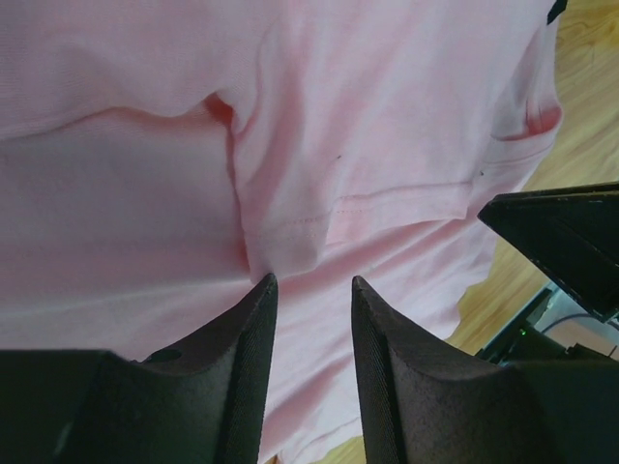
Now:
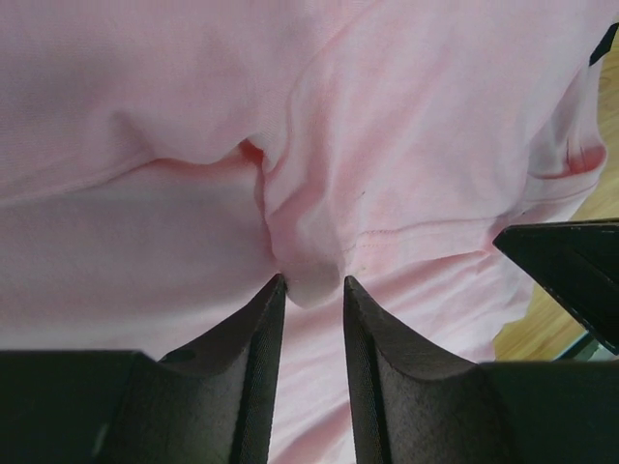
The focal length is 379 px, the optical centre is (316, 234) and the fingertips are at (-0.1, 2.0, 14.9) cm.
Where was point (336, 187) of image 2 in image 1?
[309, 151]
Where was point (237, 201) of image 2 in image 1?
[205, 162]
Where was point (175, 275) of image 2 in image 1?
[140, 243]
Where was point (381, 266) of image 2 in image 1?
[356, 232]
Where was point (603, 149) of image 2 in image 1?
[559, 110]
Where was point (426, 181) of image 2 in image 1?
[397, 144]
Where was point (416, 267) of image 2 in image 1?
[389, 233]
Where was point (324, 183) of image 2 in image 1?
[297, 146]
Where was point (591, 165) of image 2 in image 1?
[548, 126]
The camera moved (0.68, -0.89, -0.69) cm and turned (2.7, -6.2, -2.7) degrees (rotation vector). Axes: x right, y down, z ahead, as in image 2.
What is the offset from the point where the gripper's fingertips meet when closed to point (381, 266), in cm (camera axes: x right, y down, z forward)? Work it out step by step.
Match in image 1: (356, 232)
Lens distortion: small
With the camera's turn undone = (356, 232) rotated by (-2.7, 6.2, 2.7) degrees = (398, 253)
Disparity in x = 398 - 381 = 17 px
Pixels from centre = 398 - 316 = 82 px
Depth = (focal length * move right - pixels from centre * move ahead) / disparity = (379 * 0.68 - 82 * (-0.69)) / 17 = (257.72 - (-56.58)) / 17 = 314.3 / 17 = 18.5 cm
Right of the camera = (x - centre x) * depth / focal length = (381 - 316) * 18.5 / 379 = 3.2 cm
Down from the camera = (y - centre y) * depth / focal length = (266 - 234) * 18.5 / 379 = 1.6 cm
From the fingertips = (right, down, depth) - fingertips = (3.2, 1.6, 18.5) - (-0.1, 2.0, 14.9) = (3.3, -0.4, 3.6) cm
Is that point where the fingertips would close? no
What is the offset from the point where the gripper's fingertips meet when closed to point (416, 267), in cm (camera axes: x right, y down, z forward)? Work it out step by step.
Match in image 1: (389, 233)
Lens distortion: small
With the camera's turn undone = (389, 233) rotated by (-2.7, 6.2, 2.7) degrees = (432, 256)
Disparity in x = 432 - 416 = 16 px
Pixels from centre = 432 - 316 = 116 px
Depth = (focal length * move right - pixels from centre * move ahead) / disparity = (379 * 0.68 - 116 * (-0.69)) / 16 = (257.72 - (-80.04)) / 16 = 337.76 / 16 = 21.1 cm
Right of the camera = (x - centre x) * depth / focal length = (416 - 316) * 21.1 / 379 = 5.6 cm
Down from the camera = (y - centre y) * depth / focal length = (267 - 234) * 21.1 / 379 = 1.8 cm
From the fingertips = (right, down, depth) - fingertips = (5.6, 1.8, 21.1) - (-0.1, 2.0, 14.9) = (5.7, -0.2, 6.2) cm
Is that point where the fingertips would close? no
